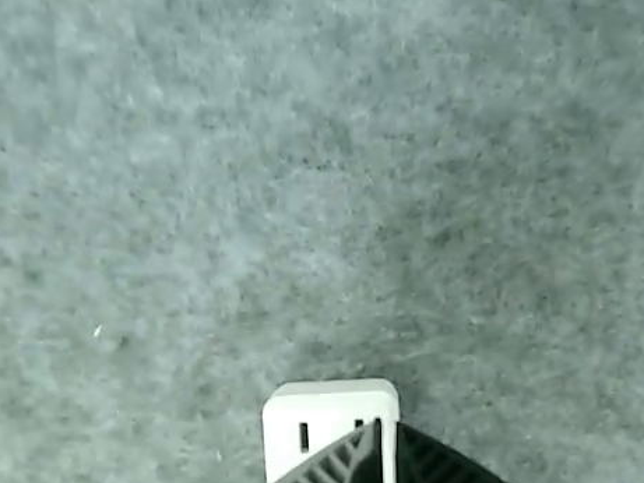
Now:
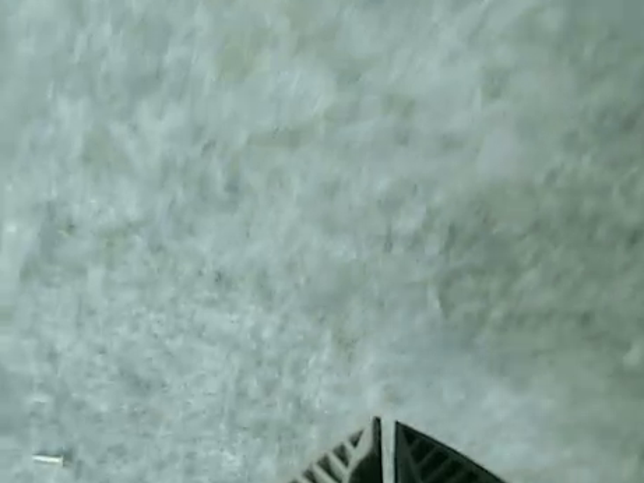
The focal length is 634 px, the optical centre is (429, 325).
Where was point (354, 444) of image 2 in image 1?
on the gripper
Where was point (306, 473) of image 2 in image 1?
on the gripper
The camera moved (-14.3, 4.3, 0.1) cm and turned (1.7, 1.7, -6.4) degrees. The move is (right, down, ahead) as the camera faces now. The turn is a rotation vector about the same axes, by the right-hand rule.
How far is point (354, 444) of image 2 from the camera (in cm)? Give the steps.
In image 1: it moves with the camera, so can't triangulate
Depth ≈ 11.6 cm
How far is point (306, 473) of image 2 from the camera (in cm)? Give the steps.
In image 1: it moves with the camera, so can't triangulate
Depth ≈ 10.5 cm
